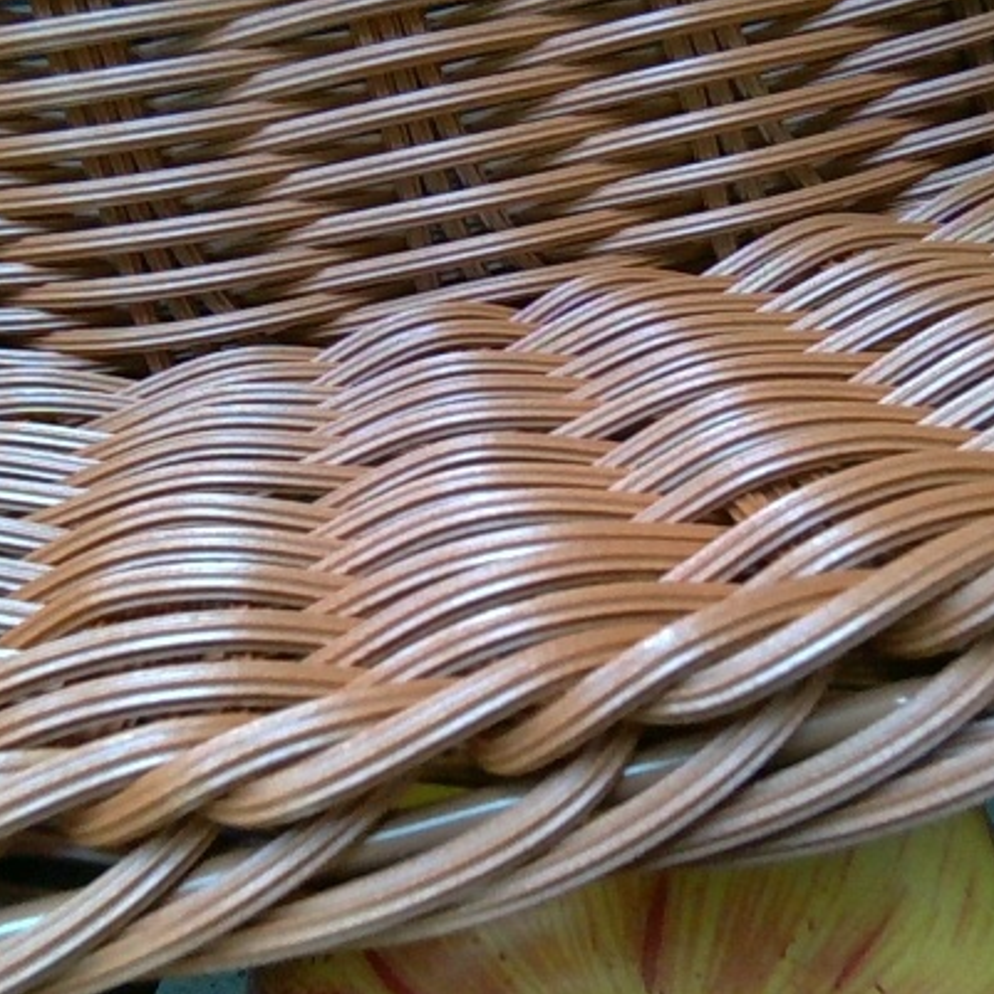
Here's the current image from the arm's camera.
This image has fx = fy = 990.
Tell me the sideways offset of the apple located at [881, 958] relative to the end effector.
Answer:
Right by 1.8 cm.
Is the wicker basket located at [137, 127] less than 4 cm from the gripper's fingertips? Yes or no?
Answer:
No.
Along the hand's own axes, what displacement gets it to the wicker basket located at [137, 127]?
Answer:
Left by 5.0 cm / up by 5.1 cm / forward by 3.3 cm.
